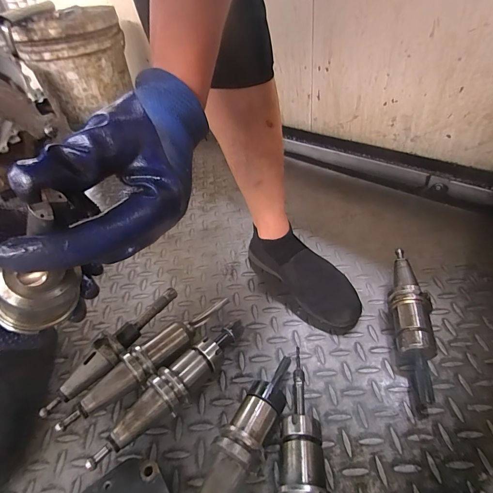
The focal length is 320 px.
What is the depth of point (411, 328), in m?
0.469
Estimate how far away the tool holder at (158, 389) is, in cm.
43.7
